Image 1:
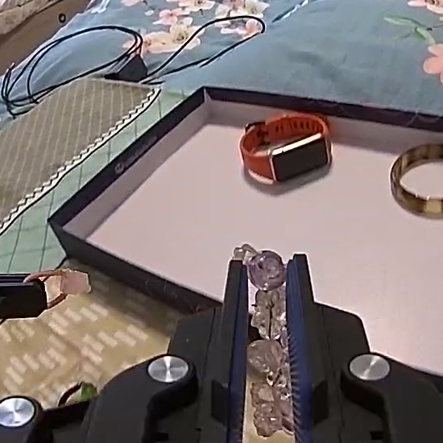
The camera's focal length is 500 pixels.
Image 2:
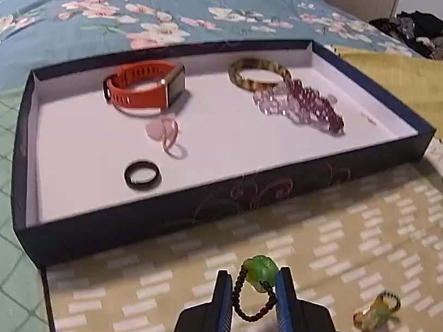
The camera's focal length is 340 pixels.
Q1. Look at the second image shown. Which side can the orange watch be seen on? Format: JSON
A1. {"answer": "left"}

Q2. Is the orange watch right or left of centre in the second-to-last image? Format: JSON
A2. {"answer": "right"}

